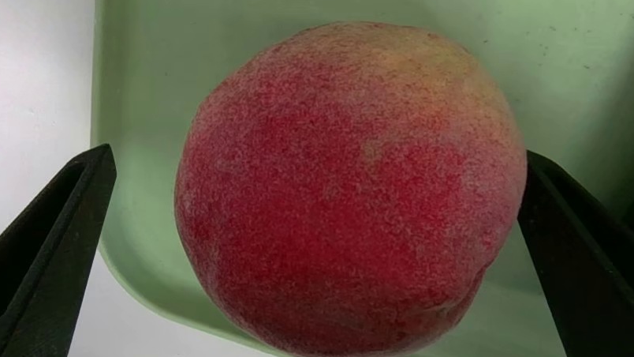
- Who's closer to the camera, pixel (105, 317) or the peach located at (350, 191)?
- The peach located at (350, 191).
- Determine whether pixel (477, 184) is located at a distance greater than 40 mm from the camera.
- Yes.
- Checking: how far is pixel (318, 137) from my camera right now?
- 82 mm.
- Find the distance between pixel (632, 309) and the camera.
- 78 mm.
